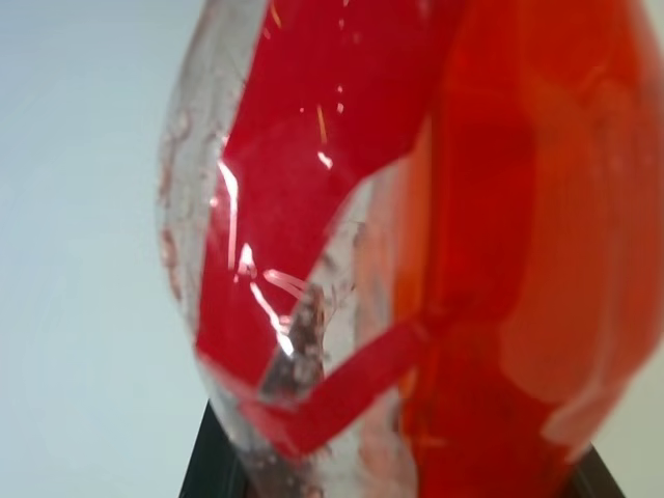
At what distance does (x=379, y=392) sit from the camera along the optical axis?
0.248 ft

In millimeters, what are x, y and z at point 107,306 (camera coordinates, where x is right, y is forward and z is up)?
(-143, 259, -36)

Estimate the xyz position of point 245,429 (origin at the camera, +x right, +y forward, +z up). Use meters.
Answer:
(-0.014, 0.065, -0.028)

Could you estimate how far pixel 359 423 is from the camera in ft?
0.230

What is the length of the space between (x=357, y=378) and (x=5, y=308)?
0.888 feet

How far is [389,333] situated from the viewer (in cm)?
12.5

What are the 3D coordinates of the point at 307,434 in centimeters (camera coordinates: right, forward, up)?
(-0.4, 6.6, -3.0)

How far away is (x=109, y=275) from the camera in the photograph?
0.848 feet

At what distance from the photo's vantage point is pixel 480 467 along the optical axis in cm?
6.6

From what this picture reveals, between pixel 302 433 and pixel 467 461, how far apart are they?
0.027m

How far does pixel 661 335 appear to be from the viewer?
224mm

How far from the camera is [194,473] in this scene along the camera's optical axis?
6.0 centimetres

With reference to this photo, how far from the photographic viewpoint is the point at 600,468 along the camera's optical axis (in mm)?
65

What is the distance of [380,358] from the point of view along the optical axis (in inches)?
3.56
